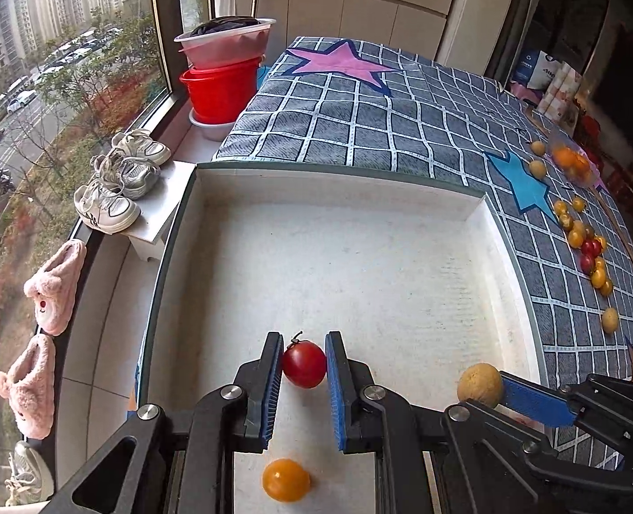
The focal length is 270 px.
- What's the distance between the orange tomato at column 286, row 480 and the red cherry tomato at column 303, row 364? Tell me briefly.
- That's roughly 53 millimetres.
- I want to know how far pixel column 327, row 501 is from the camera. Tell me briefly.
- That's 93 millimetres.
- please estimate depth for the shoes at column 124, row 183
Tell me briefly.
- Approximately 569 millimetres.
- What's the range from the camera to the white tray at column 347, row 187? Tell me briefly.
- Roughly 179 millimetres.
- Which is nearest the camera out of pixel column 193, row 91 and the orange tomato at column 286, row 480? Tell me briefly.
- It's the orange tomato at column 286, row 480.
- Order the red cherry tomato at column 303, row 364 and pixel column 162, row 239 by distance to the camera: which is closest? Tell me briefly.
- the red cherry tomato at column 303, row 364
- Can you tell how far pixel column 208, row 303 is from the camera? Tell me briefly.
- About 141 millimetres from the camera.
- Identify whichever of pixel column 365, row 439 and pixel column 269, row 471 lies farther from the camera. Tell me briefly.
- The more distant is pixel column 269, row 471.
